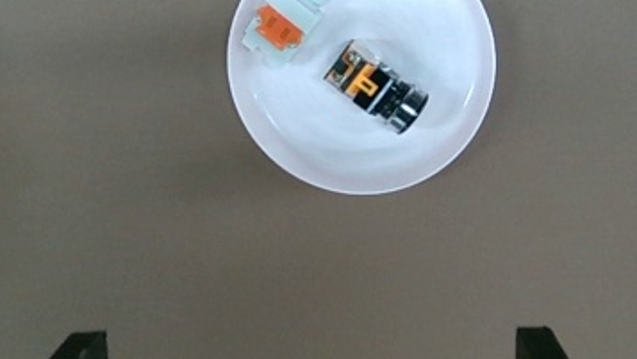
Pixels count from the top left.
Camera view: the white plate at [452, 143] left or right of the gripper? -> right
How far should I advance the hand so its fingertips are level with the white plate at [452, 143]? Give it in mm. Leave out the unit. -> 318
